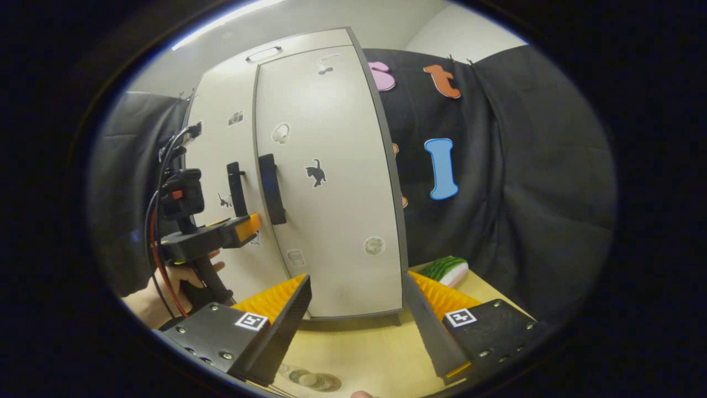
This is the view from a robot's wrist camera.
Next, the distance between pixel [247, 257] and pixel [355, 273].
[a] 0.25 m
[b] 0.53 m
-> [a]
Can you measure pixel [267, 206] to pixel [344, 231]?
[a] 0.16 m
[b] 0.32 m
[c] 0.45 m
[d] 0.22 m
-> [a]
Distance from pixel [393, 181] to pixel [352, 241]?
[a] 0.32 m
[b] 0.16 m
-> [b]
